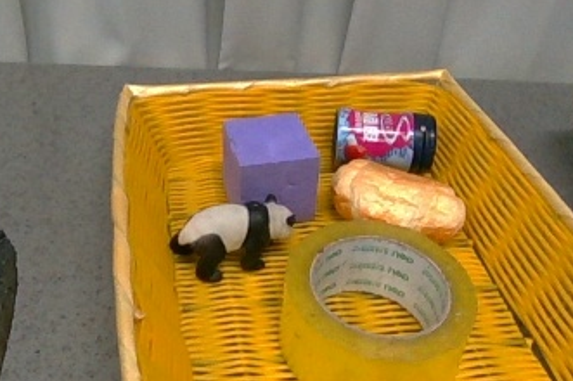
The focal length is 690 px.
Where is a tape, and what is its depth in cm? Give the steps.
Position in the image: (381, 376)
Endpoints: (284, 294), (464, 345)
Size in the image = √((464 - 284)² + (345 - 294)²) = 187 px
Real size ≈ 10.1 cm
Depth = focal length × real size / size in the image = 690 × 10.1 / 187 = 37.3 cm
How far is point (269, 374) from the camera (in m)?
0.410
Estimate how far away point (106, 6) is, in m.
0.702
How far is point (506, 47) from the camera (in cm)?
73.2
